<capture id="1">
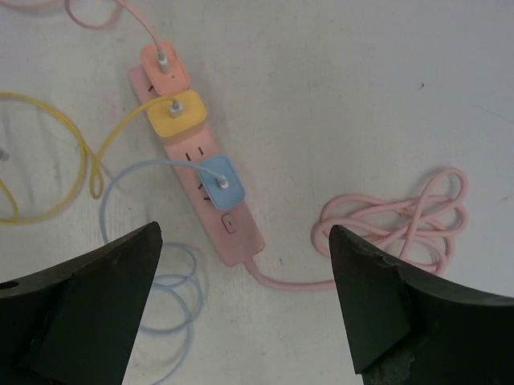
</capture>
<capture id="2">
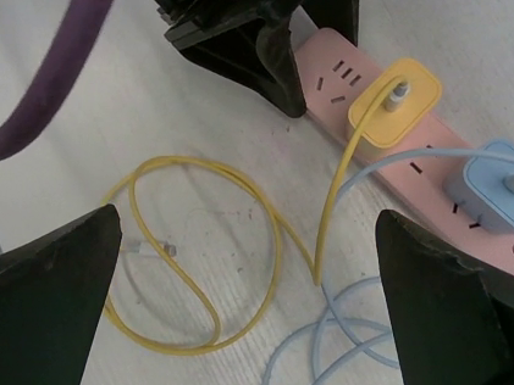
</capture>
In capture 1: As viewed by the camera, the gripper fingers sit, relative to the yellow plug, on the right.
